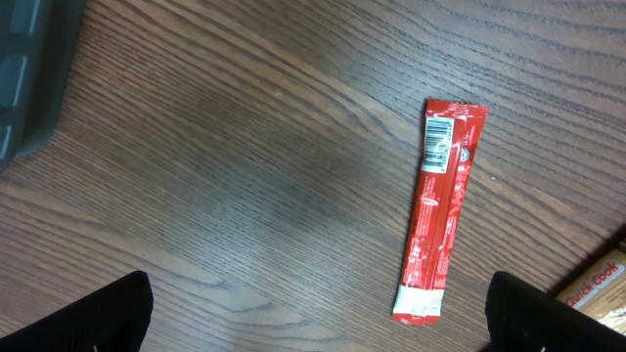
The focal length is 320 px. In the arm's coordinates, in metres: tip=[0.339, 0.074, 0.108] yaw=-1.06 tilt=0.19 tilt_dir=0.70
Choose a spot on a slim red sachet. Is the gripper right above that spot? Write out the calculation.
Slim red sachet: at (455, 118)
Going straight down, the gripper lands at: (320, 180)
Offset right in the picture ≈ 0.079 m
Offset up in the picture ≈ 0.041 m
Picture right, in the arm's axes = (cos(yaw), sin(yaw)) = (cos(-1.06), sin(-1.06)) = (0.489, -0.872)
Picture up, in the arm's axes = (-sin(yaw), cos(yaw)) = (0.872, 0.489)
Move = offset right · picture right + offset up · picture up = 0.079 · (0.489, -0.872) + 0.041 · (0.872, 0.489) = (0.074, -0.049) m
New position = tip + move = (0.339, 0.074) + (0.074, -0.049) = (0.413, 0.025) m
Distance to move = √(0.074² + (-0.049)²) = 0.089 m
Lined up (within 0.02 m)? 0.089 ≥ 0.02, so no
